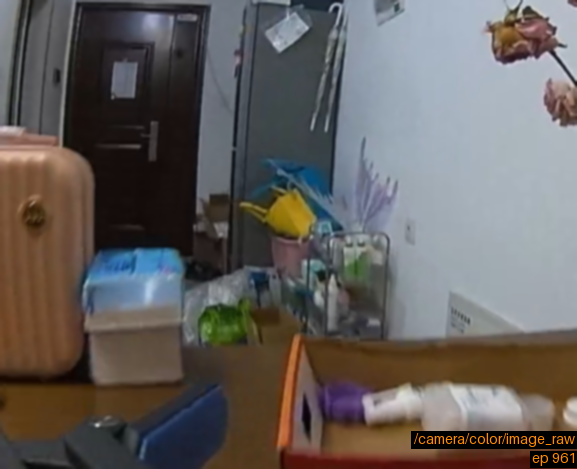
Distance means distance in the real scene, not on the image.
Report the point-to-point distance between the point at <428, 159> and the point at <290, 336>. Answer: 0.97 metres.
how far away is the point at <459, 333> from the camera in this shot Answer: 1.62 metres.
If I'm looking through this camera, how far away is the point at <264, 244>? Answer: 3.21 metres.
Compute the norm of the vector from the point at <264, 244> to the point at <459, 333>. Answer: 1.73 metres.
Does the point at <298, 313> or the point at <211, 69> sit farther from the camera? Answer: The point at <211, 69>.
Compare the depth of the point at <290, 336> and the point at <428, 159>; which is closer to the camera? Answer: The point at <428, 159>.
